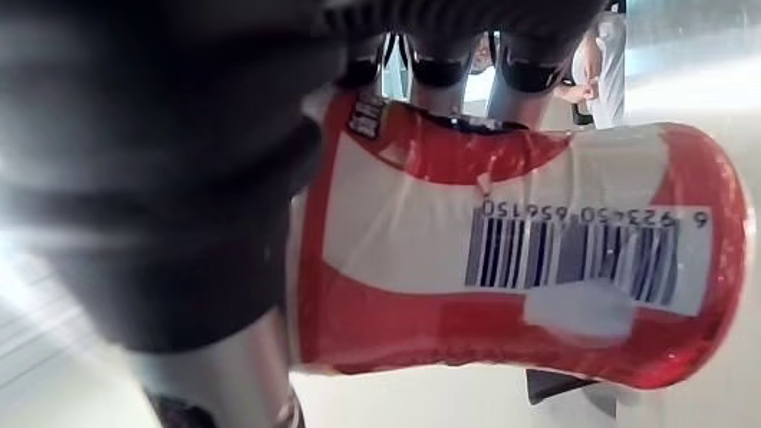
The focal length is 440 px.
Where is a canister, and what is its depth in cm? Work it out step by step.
Location: (524, 262)
Opposite edges: (300, 227), (744, 272)
Size in pixels = √((744 - 300)² + (272 - 227)²) = 446 px
Real size ≈ 8.4 cm
Depth = focal length · real size / size in pixels = 440 · 8.4 / 446 = 8.3 cm
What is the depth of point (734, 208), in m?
0.08
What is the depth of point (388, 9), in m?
0.07
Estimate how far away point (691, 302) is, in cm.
8.5
